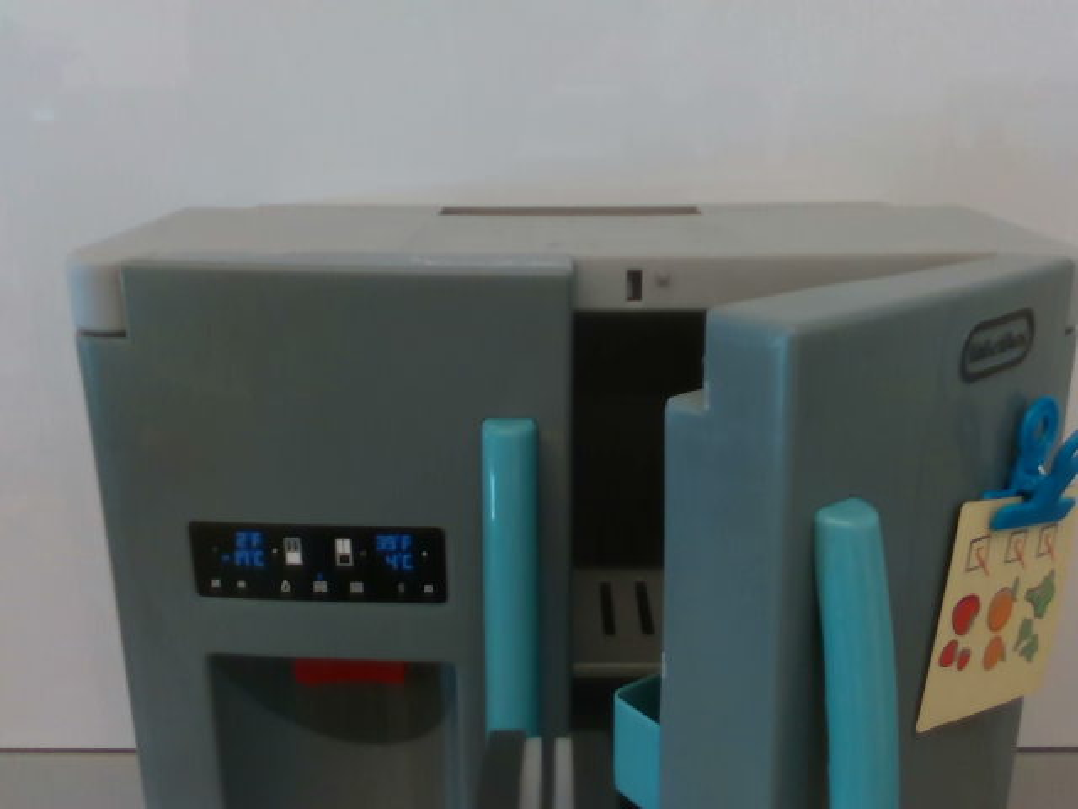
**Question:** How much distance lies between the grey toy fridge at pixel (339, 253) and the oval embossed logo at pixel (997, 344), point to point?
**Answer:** Approximately 205 mm

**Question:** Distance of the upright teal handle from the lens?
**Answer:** Approximately 334 mm

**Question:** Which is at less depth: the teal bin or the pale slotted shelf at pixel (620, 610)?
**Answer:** The teal bin

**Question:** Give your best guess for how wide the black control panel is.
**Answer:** Approximately 26 mm

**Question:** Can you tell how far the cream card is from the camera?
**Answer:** Approximately 336 mm

